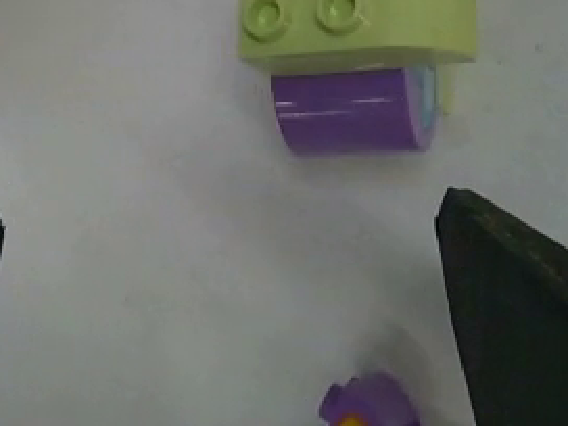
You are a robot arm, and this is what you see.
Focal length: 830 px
Question: Ranking the spot at [186, 262] and the spot at [556, 416] by distance from the camera, which comes out farther?
Answer: The spot at [186, 262], I'd say.

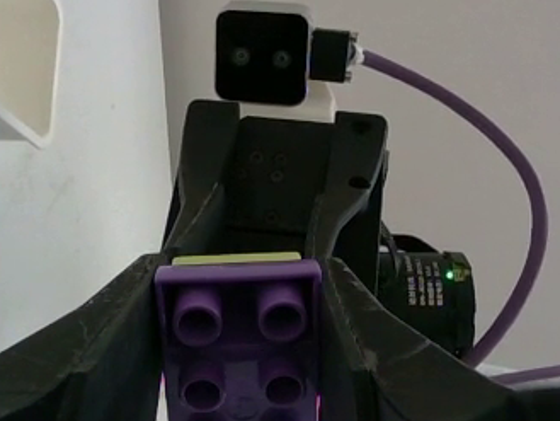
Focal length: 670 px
Question: Ranking the spot at [121, 203] and the spot at [70, 357] by distance from the camera, which comes out farther?
Answer: The spot at [121, 203], I'd say.

